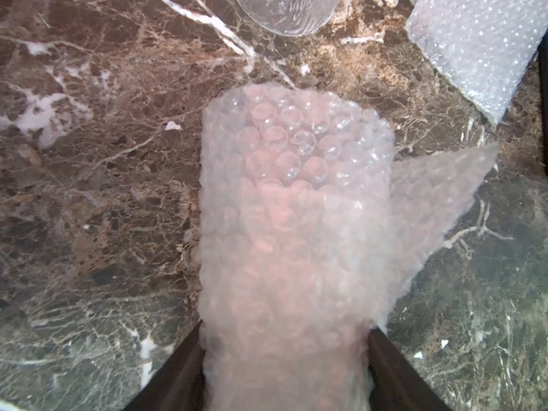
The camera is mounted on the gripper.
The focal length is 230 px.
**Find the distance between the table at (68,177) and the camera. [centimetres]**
13.1 cm

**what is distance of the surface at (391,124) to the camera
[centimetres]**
18.6 cm

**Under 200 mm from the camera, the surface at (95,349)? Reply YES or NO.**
YES

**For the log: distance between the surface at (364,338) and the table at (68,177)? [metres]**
0.163 m

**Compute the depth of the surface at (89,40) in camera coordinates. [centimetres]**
13.5 cm

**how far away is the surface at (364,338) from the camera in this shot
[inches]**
3.3 in

